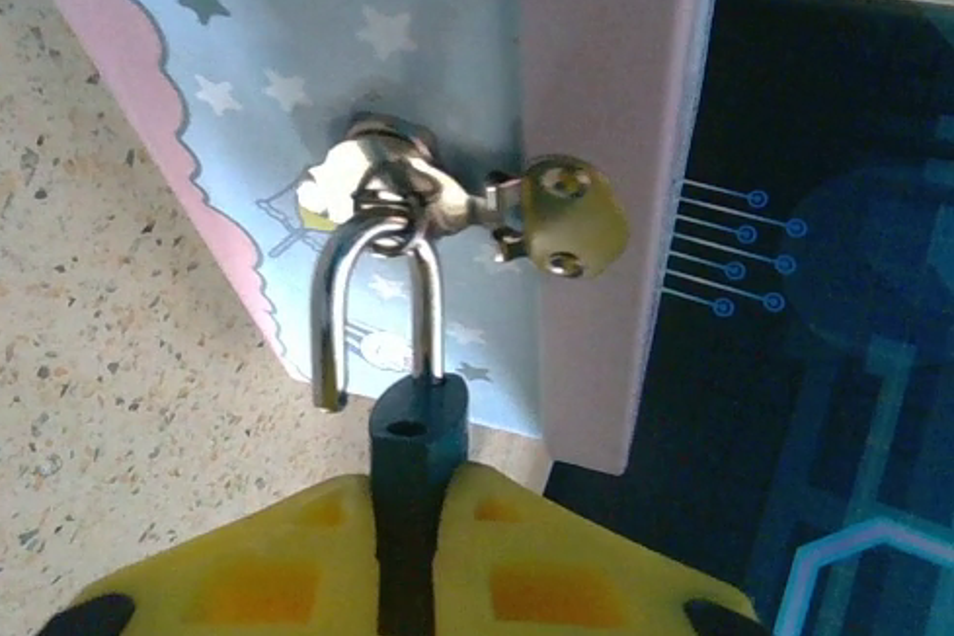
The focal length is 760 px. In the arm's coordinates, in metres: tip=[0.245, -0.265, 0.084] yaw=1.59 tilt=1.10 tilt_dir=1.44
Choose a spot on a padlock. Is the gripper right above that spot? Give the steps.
Padlock: pixel (416, 443)
Going straight down, the gripper lands at: (1, 329)
Error right in the picture ≈ -0.002 m
Error up in the picture ≈ 0.016 m, after correcting for the viewing angle (in raw pixels, the point is below the landing spot)
Picture right, in the arm's axes = (cos(yaw), sin(yaw)) = (cos(1.59), sin(1.59)) = (-0.019, 1.000)
Picture up, in the arm's axes = (-sin(yaw), cos(yaw)) = (-1.000, -0.019)
Move = error right * picture right + error up * picture up = -0.002 * (-0.019, 1.000) + 0.016 * (-1.000, -0.019) = (-0.016, -0.002) m
New position = tip + move = (0.245, -0.265) + (-0.016, -0.002) = (0.229, -0.267) m
Length of the move = sqrt((-0.016)^2 + (-0.002)^2) = 0.016 m
Lined up (within 0.02 m)? 0.016 < 0.02, so yes
